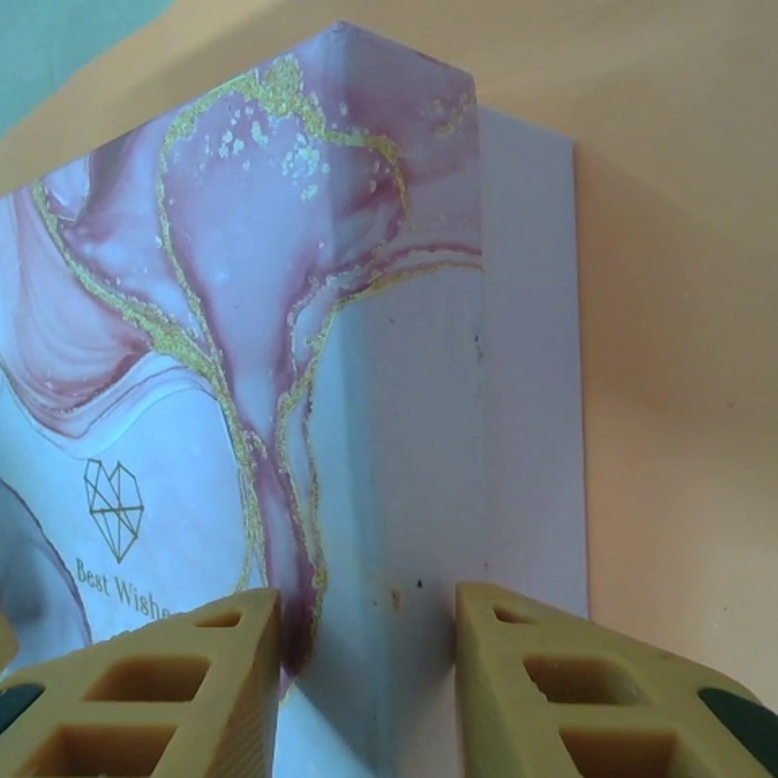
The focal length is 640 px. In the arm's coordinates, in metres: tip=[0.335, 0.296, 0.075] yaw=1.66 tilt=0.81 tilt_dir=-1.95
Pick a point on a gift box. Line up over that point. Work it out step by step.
Gift box: at (269, 333)
Where the gripper would land: (370, 615)
Error right in the image ≈ -0.008 m
Error up in the image ≈ 0.042 m
Image right, in the arm's axes = (cos(yaw), sin(yaw)) = (cos(1.66), sin(1.66)) = (-0.089, 0.996)
Image up, in the arm's axes = (-sin(yaw), cos(yaw)) = (-0.996, -0.089)
Move = error right · image right + error up · image up = -0.008 · (-0.089, 0.996) + 0.042 · (-0.996, -0.089) = (-0.041, -0.012) m
Target = tip + move = (0.335, 0.296) + (-0.041, -0.012) = (0.294, 0.284) m
Length of the move = √((-0.041)² + (-0.012)²) = 0.043 m
Lined up to begin with (within 0.02 m)? 0.043 ≥ 0.02, so no
